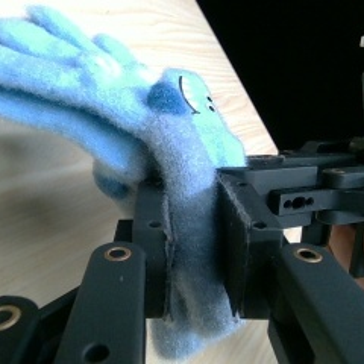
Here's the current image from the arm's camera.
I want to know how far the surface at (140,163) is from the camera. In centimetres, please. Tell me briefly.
Maybe 9.0 cm.
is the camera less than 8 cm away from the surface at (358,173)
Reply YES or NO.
NO
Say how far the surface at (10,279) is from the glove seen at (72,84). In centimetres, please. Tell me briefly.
approx 8.7 cm
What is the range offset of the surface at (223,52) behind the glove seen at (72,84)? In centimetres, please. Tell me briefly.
I'd say 37.8 cm.
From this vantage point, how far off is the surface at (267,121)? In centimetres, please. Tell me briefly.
The depth is 50.6 cm.
